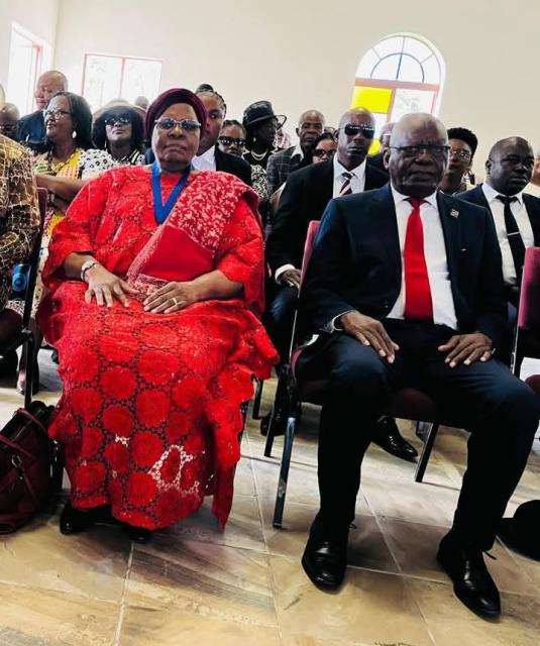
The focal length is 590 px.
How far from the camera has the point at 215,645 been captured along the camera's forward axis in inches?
54.3

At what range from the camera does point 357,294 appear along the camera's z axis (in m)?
2.02

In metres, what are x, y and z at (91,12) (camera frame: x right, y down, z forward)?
(-2.86, -4.96, 9.46)

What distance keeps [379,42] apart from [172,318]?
9.16 meters

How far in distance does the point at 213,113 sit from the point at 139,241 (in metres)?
1.56

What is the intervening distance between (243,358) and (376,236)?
62 centimetres

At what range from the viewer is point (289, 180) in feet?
9.75

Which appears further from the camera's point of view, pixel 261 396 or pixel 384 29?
pixel 384 29

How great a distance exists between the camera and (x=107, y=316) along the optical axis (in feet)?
5.87

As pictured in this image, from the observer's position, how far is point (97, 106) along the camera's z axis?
10000mm

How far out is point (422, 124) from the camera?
6.68 feet

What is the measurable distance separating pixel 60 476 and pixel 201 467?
0.51m

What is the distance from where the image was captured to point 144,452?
1631mm

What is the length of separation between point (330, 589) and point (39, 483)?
0.91m

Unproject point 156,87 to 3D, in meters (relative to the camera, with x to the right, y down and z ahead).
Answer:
(-1.85, -3.85, 9.66)

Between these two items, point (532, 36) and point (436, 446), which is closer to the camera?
point (436, 446)

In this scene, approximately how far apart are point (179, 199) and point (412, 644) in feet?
4.96

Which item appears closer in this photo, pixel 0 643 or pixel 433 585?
pixel 0 643

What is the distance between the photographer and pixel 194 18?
9.38 meters

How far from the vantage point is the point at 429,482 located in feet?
8.28

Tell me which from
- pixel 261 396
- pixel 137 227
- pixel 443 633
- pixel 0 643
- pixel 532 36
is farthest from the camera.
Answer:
pixel 532 36

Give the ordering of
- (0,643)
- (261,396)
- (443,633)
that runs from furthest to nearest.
1. (261,396)
2. (443,633)
3. (0,643)

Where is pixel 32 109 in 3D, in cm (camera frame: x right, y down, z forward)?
(-382, -344, 952)
